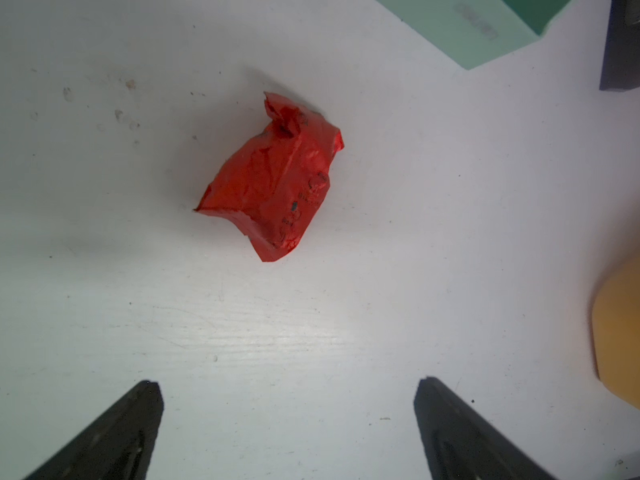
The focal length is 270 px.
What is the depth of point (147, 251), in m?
0.146
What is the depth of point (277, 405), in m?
0.184
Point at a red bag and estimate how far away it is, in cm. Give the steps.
Pixel: (267, 190)
Opposite edges: (235, 153), (320, 205)
Apparent span = sqrt((320 - 235)^2 + (205 - 153)^2) = 100 px
Real span: about 5.1 cm
Distance from the camera = focal length * real span / apparent span = 270 * 5.1 / 100 = 13.8 cm
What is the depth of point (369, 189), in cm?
17.7
